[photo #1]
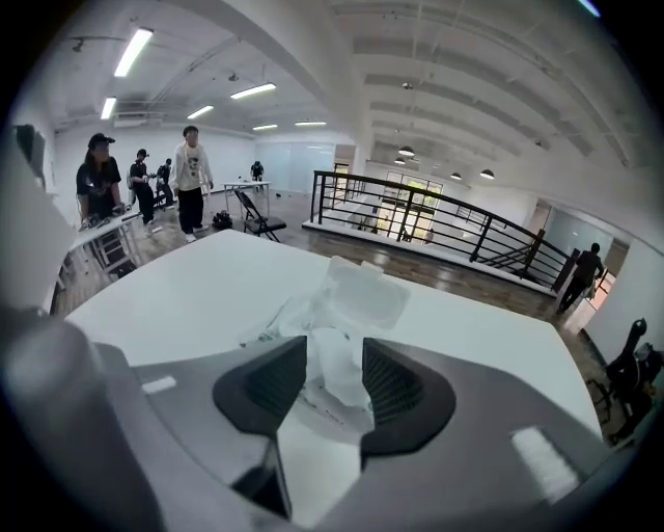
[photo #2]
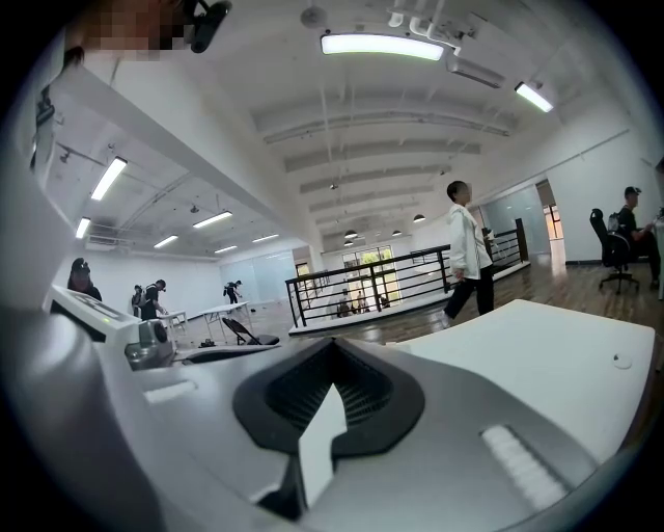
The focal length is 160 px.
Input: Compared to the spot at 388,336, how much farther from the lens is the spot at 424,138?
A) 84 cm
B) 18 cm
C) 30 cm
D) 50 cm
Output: A
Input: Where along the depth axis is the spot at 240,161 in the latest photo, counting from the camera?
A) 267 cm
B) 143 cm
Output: B
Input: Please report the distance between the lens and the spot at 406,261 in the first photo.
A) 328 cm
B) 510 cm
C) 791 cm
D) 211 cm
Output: D
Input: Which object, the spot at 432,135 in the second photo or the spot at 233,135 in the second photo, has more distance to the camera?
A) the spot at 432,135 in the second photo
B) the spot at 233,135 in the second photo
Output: A
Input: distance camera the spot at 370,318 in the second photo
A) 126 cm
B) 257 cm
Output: B
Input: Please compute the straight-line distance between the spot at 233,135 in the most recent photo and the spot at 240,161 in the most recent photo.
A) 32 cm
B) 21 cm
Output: A
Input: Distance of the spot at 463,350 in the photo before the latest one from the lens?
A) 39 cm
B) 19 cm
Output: B
